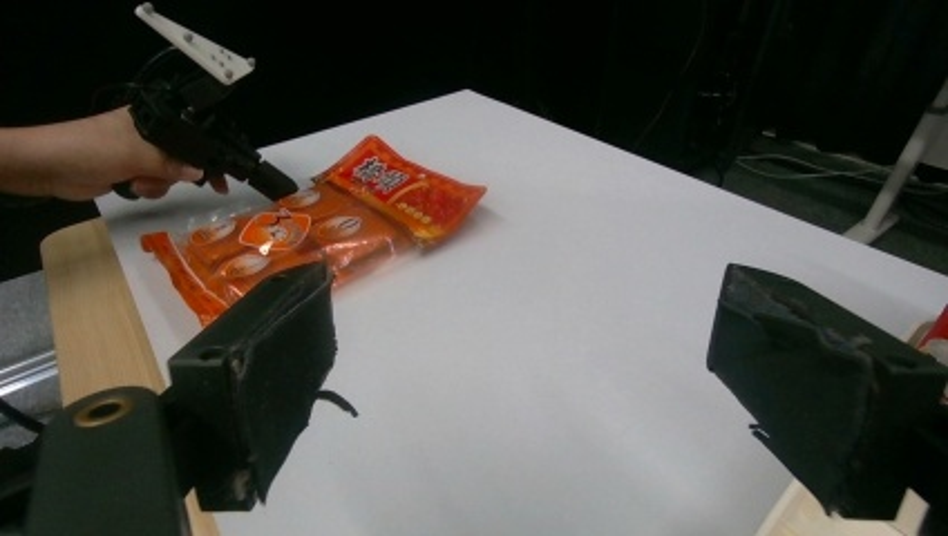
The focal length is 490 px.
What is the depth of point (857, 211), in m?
1.624
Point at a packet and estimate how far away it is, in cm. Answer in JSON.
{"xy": [381, 208], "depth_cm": 44.0}
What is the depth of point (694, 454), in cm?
26.2
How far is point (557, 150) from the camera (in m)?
0.570
